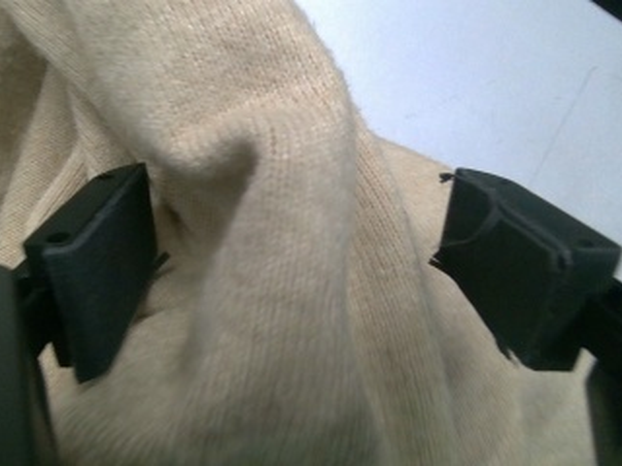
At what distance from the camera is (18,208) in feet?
0.322

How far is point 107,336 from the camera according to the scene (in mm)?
75

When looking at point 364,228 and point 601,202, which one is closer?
point 364,228

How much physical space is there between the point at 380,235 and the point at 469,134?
223 millimetres

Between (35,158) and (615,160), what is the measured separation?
1.113ft

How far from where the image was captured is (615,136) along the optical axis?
1.009 ft

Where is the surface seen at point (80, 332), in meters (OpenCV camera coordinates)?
(-0.040, 0.017, 0.069)

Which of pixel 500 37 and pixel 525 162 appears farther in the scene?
pixel 500 37

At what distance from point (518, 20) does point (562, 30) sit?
0.037 metres

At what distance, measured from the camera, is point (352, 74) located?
26.4 cm

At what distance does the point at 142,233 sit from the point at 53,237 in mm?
24

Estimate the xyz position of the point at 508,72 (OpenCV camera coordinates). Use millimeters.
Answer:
(133, -109, 300)

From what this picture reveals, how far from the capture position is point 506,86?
0.295m

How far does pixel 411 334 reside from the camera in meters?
0.075

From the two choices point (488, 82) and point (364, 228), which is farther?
point (488, 82)

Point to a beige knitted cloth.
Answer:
[267,224]

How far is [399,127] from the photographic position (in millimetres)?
261

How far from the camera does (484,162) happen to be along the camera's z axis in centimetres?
27.0
